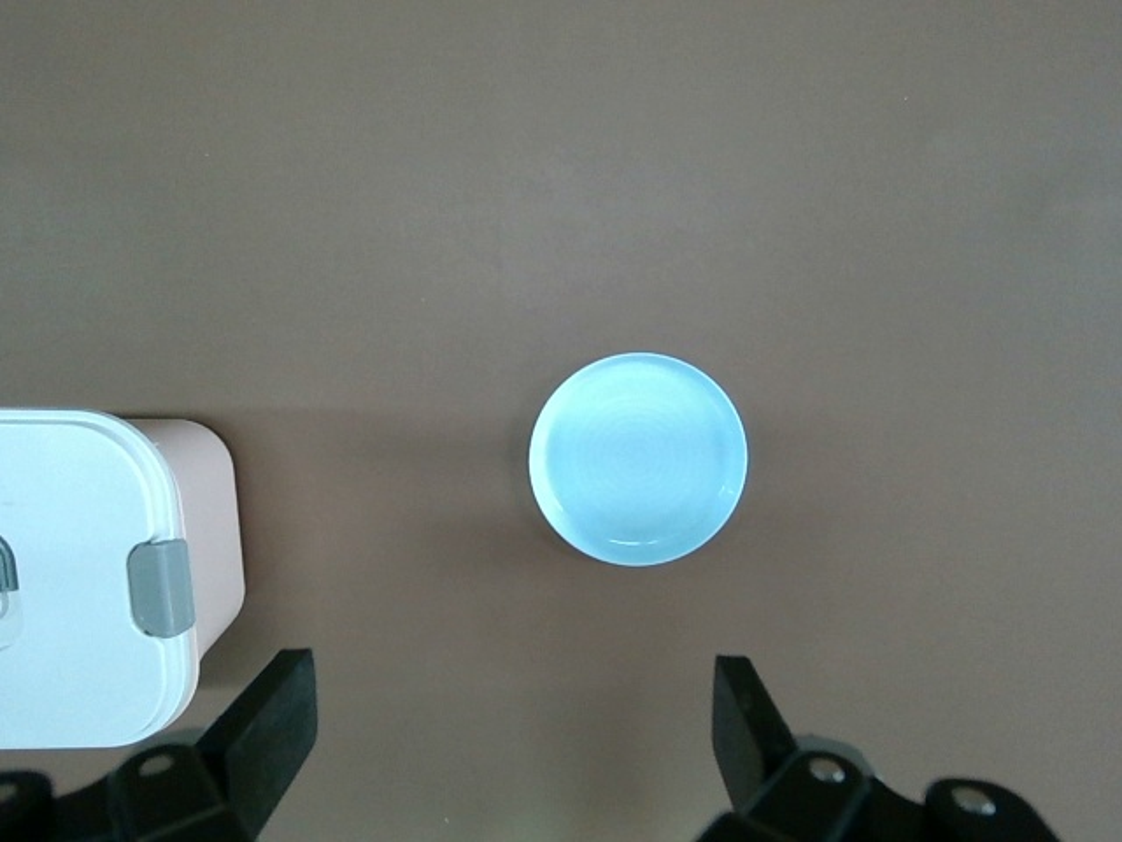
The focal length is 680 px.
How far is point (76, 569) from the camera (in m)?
0.448
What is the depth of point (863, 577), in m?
0.607
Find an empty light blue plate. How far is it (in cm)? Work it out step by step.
Position in the image: (642, 462)
Endpoints: (528, 459), (747, 459)
Size in the image = 747 - 528 = 219 px
Physical size ≈ 18.6 cm
Distance = focal length * physical size / size in the image = 680 * 18.6 / 219 = 57.8 cm
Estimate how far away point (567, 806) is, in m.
0.645
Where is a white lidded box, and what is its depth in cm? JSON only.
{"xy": [71, 560], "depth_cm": 44.7}
